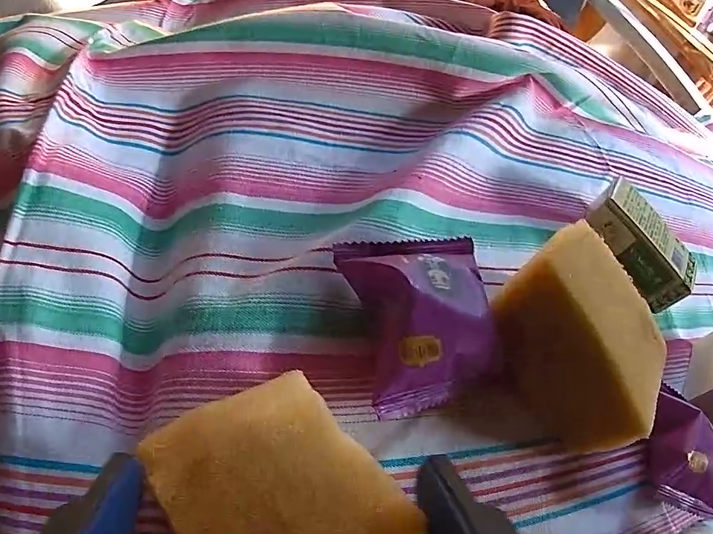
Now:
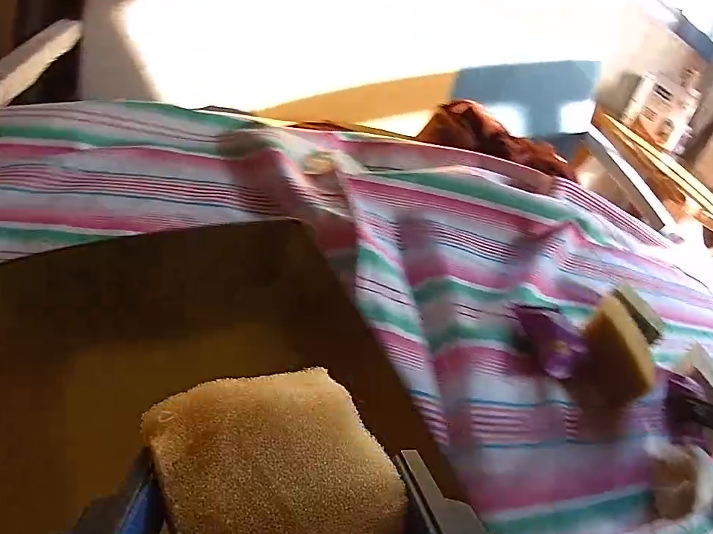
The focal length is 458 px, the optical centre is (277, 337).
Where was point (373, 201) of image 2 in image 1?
[147, 84]
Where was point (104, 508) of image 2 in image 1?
on the gripper
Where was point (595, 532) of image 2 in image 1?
out of view
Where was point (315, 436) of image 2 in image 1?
moved
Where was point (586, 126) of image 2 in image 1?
out of view
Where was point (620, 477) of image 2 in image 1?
out of view
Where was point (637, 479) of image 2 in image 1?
out of view
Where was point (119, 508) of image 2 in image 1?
on the gripper
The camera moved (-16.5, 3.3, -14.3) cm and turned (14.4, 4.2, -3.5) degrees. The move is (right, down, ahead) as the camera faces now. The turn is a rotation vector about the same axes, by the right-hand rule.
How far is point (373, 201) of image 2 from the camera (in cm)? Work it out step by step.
Match in image 1: (147, 84)
Lens distortion: too large to triangulate
Depth by eye ≈ 38.0 cm
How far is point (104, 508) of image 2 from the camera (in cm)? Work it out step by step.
Match in image 1: it moves with the camera, so can't triangulate
Depth by eye ≈ 8.4 cm
